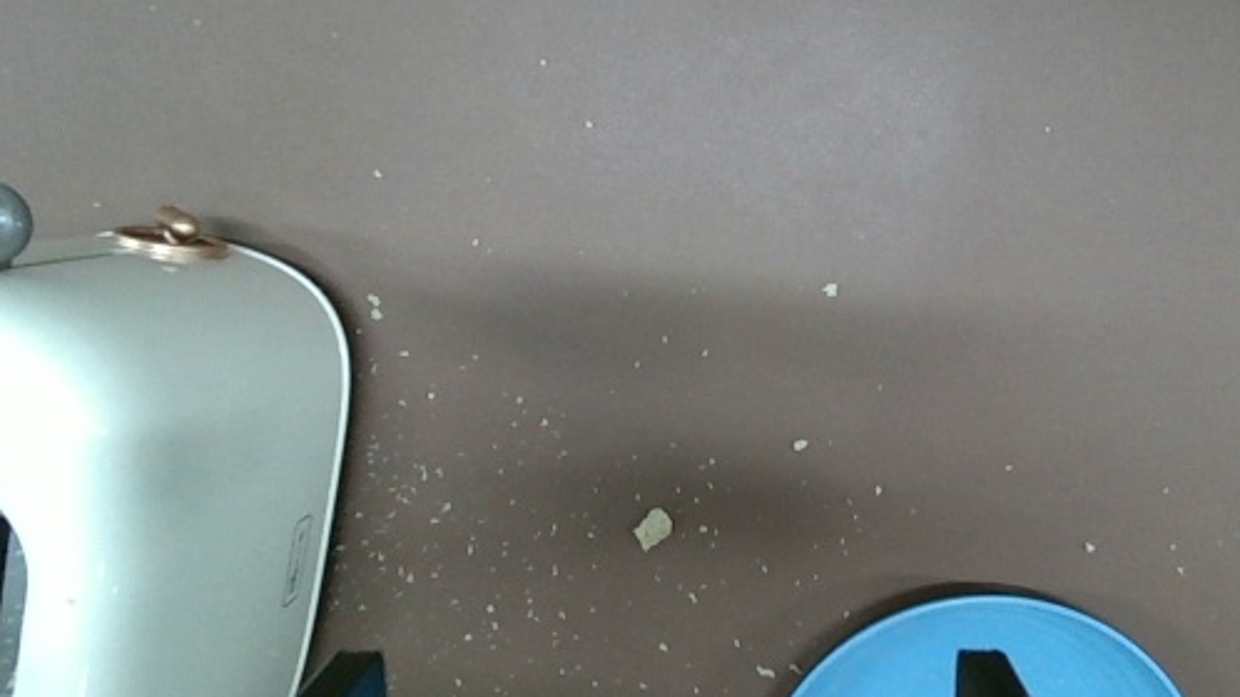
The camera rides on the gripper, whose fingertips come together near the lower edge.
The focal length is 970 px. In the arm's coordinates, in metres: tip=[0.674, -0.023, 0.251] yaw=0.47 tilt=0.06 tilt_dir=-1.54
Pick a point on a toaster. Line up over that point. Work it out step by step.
Toaster: pixel (145, 499)
Where the gripper would land: (727, 364)
Gap right in the image: about -0.165 m
Gap up in the image: about -0.007 m
Image right, in the arm's axes = (cos(yaw), sin(yaw)) = (cos(0.47), sin(0.47)) = (0.892, 0.453)
Image up, in the arm's axes = (-sin(yaw), cos(yaw)) = (-0.453, 0.892)
Move = gap right * image right + gap up * image up = -0.165 * (0.892, 0.453) + (-0.007) * (-0.453, 0.892) = (-0.144, -0.081) m
New position = tip + move = (0.674, -0.023) + (-0.144, -0.081) = (0.530, -0.104) m
Distance to move = sqrt((-0.144)^2 + (-0.081)^2) = 0.165 m
Lined up before moving (within 0.02 m)? 0.165 >= 0.02, so no
